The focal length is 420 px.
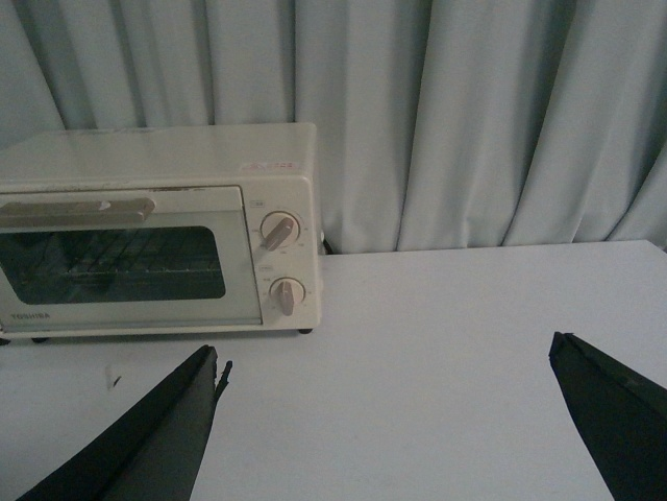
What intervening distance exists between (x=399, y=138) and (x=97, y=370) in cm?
45.8

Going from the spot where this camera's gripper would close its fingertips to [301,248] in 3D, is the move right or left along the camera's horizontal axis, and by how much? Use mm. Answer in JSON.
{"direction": "left", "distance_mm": 39}

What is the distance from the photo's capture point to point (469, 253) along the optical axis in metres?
0.646

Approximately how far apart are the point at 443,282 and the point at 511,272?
0.104 metres

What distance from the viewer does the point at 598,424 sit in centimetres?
8.5

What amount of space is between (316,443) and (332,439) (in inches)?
0.60

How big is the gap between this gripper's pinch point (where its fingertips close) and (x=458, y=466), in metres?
0.308

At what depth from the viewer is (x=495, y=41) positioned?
477 millimetres

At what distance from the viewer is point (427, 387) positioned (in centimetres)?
42.3

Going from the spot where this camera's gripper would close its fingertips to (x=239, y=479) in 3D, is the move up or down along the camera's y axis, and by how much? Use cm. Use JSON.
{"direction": "down", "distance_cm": 16.4}

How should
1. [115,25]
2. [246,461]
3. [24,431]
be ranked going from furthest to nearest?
[115,25] → [24,431] → [246,461]

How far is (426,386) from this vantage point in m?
0.423

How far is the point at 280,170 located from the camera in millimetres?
377

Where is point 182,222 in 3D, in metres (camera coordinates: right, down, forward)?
(-0.142, -0.031, 0.389)

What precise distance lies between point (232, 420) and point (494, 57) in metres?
0.493

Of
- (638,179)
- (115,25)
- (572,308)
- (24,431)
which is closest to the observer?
(24,431)

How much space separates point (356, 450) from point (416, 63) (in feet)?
1.432

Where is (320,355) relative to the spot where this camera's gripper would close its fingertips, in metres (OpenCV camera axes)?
(-0.023, 0.089, 0.365)

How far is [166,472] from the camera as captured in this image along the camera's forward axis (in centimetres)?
7.6

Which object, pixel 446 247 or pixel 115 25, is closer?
pixel 115 25

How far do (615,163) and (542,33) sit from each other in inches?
8.52

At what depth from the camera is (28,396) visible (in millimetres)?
423

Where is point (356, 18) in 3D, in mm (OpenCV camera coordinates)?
(25, -265, 460)

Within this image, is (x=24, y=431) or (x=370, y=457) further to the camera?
(x=24, y=431)

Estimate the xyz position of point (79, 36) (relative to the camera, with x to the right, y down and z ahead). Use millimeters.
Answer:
(-293, -253, 473)

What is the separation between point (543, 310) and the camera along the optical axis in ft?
1.716

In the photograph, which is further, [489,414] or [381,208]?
[381,208]
